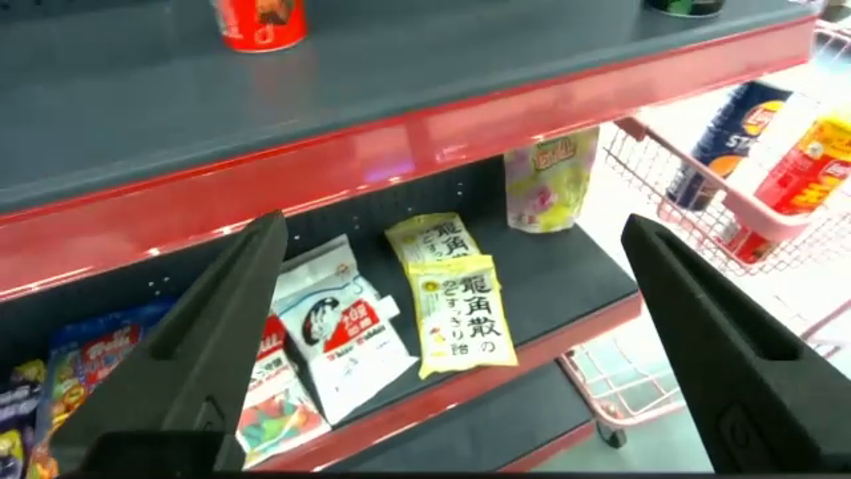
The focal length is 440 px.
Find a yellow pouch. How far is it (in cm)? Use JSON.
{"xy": [462, 326], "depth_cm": 60.6}
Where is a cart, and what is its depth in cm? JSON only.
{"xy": [618, 367], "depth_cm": 111.0}
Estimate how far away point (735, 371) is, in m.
0.082
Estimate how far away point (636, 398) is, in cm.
106.2
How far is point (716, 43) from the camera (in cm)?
34.0
